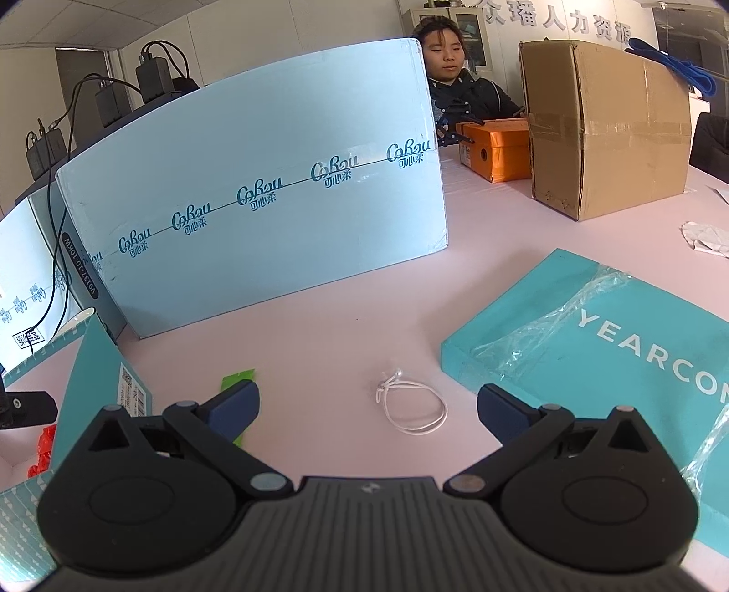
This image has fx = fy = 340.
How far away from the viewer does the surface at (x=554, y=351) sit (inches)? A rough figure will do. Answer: The camera is 9 in from the surface at (x=554, y=351).
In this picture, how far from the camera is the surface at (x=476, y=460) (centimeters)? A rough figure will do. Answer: Close to 20 cm.
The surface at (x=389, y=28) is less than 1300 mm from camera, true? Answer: Nope
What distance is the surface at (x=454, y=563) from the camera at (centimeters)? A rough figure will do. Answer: 4 cm from the camera.
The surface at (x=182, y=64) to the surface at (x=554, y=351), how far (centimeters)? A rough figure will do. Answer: I get 429 cm.
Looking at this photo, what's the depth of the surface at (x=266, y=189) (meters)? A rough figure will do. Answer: 0.34 m.
